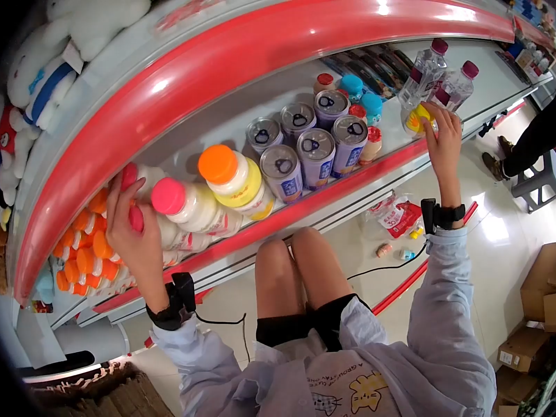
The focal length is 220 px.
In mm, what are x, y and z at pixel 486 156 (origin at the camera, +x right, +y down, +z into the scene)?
(1507, -380, 965)

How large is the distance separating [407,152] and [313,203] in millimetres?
230

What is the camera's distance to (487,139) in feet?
3.185

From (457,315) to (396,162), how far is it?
31.7 centimetres

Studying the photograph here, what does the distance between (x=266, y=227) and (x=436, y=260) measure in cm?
32.8

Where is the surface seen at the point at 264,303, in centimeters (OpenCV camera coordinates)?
(-4.2, 26.1, 55.0)

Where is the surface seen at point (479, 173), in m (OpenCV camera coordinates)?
(1.556, -0.268, 1.088)

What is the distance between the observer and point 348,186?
38.6cm

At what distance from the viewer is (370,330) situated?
0.440m

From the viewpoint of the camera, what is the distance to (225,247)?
397 millimetres

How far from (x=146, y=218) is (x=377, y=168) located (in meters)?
0.395

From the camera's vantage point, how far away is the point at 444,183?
28.4 cm

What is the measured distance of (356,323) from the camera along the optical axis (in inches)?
17.69

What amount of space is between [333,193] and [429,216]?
19.7cm

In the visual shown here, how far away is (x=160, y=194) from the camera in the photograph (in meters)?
0.203

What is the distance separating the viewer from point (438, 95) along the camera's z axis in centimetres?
29.1

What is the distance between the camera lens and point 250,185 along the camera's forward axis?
0.250 m

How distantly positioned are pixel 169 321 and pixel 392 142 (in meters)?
0.509

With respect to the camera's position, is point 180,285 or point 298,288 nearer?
point 180,285
